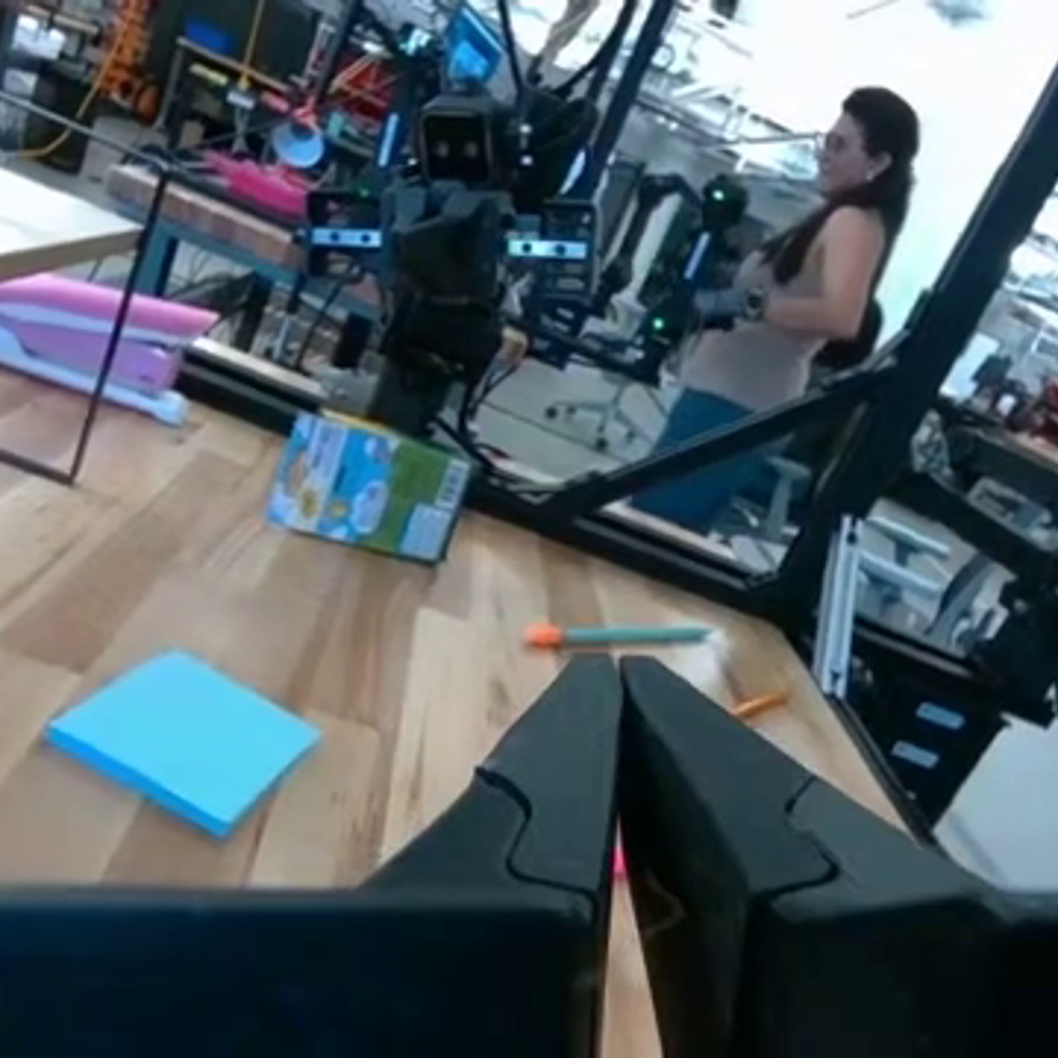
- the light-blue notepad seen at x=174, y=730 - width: 0.077 meters
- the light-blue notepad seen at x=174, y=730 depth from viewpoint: 0.373 meters
